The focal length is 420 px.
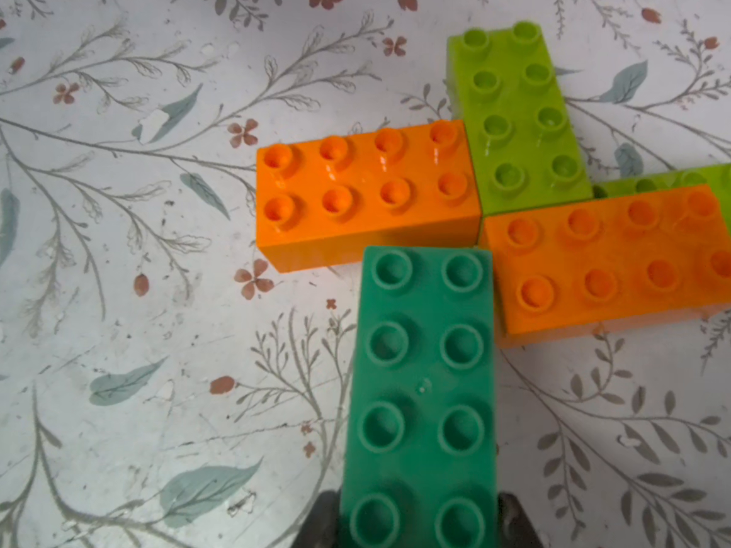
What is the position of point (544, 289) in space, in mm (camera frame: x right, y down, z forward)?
(50, 4, 110)

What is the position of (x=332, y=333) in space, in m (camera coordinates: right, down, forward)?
(-0.011, 0.019, 0.152)

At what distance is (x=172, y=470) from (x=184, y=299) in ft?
0.18

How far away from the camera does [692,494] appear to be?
4.56 inches

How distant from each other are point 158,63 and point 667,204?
21.7 centimetres

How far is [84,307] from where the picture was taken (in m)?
0.17

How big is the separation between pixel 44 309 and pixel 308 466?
0.11 meters

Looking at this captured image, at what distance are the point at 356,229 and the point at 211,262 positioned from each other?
65 mm

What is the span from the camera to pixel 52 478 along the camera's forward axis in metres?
0.15

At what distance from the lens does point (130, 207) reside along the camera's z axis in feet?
0.60

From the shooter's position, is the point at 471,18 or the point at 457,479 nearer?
the point at 457,479

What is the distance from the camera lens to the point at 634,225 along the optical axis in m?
0.11

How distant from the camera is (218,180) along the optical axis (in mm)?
181

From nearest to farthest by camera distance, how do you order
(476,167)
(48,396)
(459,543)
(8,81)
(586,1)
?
(459,543), (476,167), (48,396), (586,1), (8,81)

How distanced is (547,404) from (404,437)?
6.6cm

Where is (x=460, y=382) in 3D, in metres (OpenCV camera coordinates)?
(0.022, 0.023, 0.093)

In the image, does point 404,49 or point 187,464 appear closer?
point 187,464

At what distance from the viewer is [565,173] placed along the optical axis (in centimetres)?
12.2

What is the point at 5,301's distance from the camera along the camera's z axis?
17.6 centimetres

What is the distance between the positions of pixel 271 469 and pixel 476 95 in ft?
0.43

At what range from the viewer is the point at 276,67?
7.80 inches

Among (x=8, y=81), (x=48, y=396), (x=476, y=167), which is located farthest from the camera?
(x=8, y=81)

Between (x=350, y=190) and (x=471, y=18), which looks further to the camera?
(x=471, y=18)
